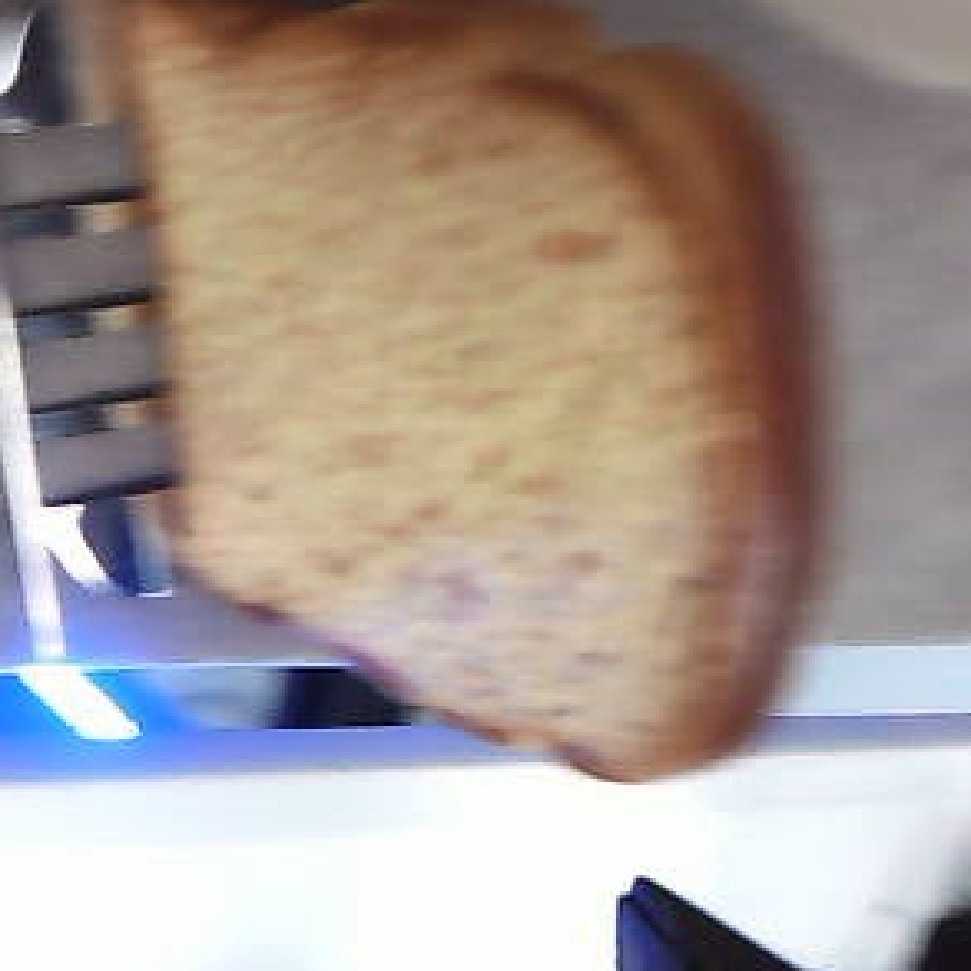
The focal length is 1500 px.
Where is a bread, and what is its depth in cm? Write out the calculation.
Pixel: (485, 366)
Edges: (472, 1), (472, 730)
Size in pixels = 730 - 1 = 729 px
True size ≈ 10.7 cm
Distance = focal length * true size / size in pixels = 1500 * 10.7 / 729 = 22.0 cm
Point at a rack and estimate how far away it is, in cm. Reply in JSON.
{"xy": [61, 296], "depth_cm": 28.2}
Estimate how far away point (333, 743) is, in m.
0.361
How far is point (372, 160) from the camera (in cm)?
22.0
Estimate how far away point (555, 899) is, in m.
0.405
